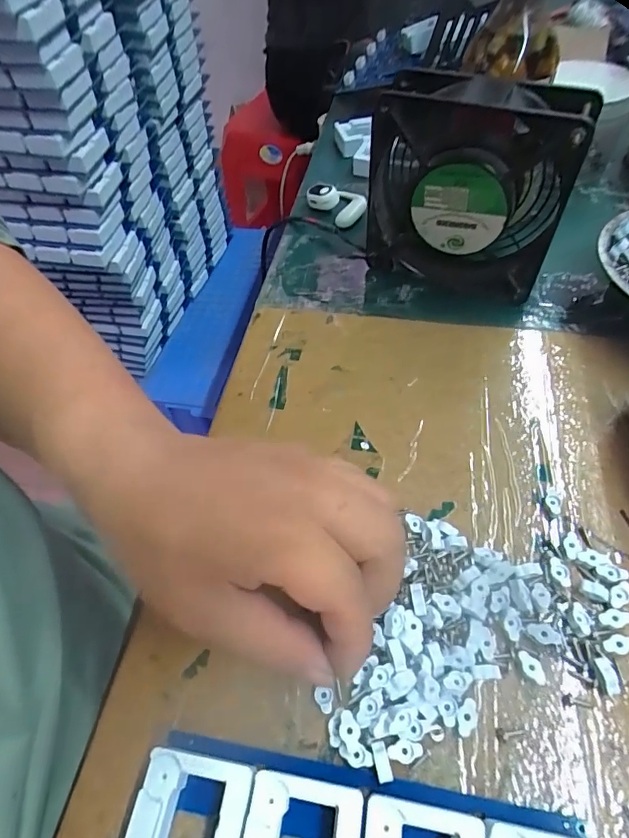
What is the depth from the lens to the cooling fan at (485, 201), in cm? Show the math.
Opposite edges: (494, 79), (449, 290)
True size across the view ≈ 14.0 cm
Apparent size = √((494 - 449)² + (290 - 79)²) = 216 px
Focal length ≈ 480 px
Distance from the camera = focal length · true size / apparent size = 480 · 14.0 / 216 = 31.1 cm
